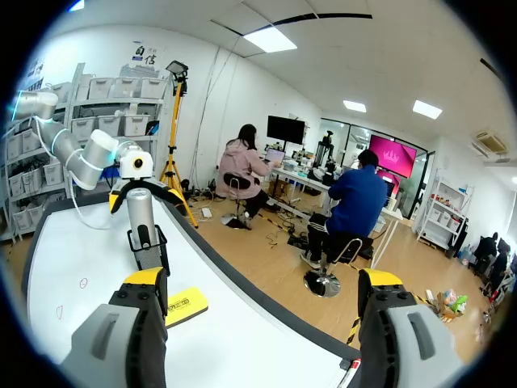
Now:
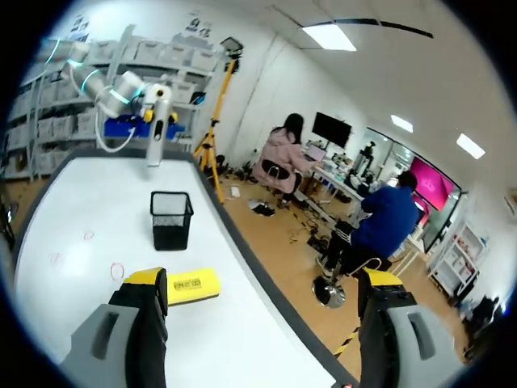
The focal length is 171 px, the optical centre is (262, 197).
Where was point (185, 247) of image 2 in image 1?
[168, 274]
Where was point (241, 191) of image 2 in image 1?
[212, 210]
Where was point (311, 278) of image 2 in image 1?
[301, 275]
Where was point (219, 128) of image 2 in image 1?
[178, 154]
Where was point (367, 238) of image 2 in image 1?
[341, 224]
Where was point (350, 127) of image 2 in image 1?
[304, 122]
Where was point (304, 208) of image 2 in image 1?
[276, 211]
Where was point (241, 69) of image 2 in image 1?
[189, 90]
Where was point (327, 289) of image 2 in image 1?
[319, 281]
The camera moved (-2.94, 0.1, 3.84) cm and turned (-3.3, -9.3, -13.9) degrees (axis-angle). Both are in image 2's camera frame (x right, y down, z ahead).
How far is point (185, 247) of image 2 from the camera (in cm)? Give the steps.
In image 1: (168, 274)
Lens distortion: too large to triangulate
Depth ~ 31.4 cm
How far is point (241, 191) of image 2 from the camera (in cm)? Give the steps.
In image 1: (212, 210)
Lens distortion: small
With the camera's turn undone = (212, 210) rotated by (3.3, 9.3, 13.9) degrees = (240, 191)
Shift in x = 240 - 241 = -1 px, too small to triangulate
Depth ~ 240.5 cm
